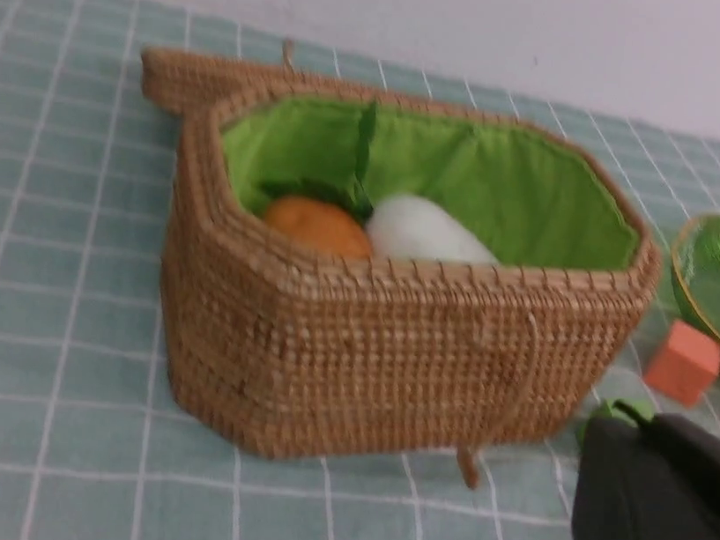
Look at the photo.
1. Camera-wise, the surface at (674, 296) or the surface at (305, 409), which is closer?
The surface at (305, 409)
2. What's the depth to the surface at (170, 514)?
Roughly 37.9 centimetres
3. Compute the depth of the surface at (437, 22) in camera coordinates.
Roughly 80.1 centimetres
4. Estimate how far from the lens the surface at (231, 418) is.
Roughly 41.0 centimetres
